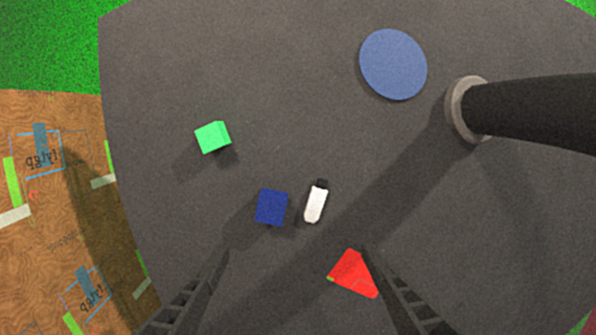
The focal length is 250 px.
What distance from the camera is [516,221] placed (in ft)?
1.019

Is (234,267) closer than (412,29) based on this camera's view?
No

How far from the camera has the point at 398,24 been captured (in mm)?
263

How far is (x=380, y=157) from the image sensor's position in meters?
0.290

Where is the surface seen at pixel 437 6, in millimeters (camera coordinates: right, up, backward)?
(190, 220, -257)

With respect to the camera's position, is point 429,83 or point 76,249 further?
point 76,249

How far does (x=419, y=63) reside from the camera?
26.7cm

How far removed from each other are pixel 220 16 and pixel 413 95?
0.254 meters

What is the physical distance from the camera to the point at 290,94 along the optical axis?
277mm

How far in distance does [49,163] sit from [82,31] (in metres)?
1.130

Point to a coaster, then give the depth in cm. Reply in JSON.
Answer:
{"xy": [392, 64], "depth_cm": 26.8}

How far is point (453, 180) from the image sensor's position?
29.7 centimetres

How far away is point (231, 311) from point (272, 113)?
289mm

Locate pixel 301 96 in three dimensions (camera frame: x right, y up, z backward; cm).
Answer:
(0.4, 8.0, -27.8)

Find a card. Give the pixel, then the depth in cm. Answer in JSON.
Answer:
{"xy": [353, 274], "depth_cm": 31.5}

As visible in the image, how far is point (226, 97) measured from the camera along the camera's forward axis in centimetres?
27.6

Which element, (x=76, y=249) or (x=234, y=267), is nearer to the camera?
(x=234, y=267)

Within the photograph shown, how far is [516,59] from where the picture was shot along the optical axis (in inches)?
10.51

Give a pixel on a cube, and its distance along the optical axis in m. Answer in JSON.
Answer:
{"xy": [213, 136], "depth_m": 0.257}

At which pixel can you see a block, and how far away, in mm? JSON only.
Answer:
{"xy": [270, 207], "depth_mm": 266}

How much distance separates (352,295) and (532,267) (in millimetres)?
412

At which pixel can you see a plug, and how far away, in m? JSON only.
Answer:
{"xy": [316, 201], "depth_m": 0.288}
